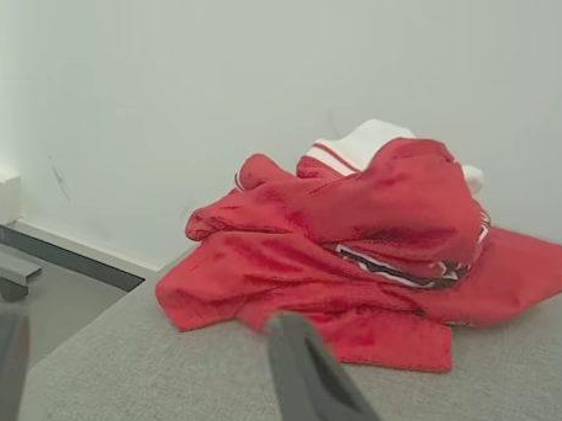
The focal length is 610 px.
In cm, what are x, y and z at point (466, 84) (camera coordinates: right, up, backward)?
(19.5, 13.6, -74.1)

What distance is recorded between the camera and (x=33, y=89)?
3.171 feet

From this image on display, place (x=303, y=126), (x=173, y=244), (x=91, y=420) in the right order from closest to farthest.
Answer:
(x=91, y=420) < (x=303, y=126) < (x=173, y=244)

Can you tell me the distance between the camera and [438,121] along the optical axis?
0.762m

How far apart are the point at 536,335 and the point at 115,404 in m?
0.257

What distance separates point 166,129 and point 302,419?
33.03 inches

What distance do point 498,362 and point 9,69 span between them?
2.940ft

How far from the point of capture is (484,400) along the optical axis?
1.132 ft

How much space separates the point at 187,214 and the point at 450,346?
2.015ft

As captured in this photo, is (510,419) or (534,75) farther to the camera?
(534,75)

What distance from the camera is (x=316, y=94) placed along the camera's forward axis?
0.802 meters

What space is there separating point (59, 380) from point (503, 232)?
0.999 feet

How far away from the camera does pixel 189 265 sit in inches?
16.11

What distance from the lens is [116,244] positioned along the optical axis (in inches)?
39.52

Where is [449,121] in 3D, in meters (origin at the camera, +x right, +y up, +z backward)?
(0.182, 0.098, -0.758)

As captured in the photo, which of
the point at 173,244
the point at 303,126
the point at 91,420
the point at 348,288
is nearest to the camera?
the point at 91,420

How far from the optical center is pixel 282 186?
401 millimetres

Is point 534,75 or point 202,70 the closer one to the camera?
point 534,75

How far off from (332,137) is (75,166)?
1.439 ft

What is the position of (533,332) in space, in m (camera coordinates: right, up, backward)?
(0.149, -0.076, -0.406)

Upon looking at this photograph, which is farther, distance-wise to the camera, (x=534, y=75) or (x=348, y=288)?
(x=534, y=75)

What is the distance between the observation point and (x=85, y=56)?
90.9 cm

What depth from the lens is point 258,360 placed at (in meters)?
0.362
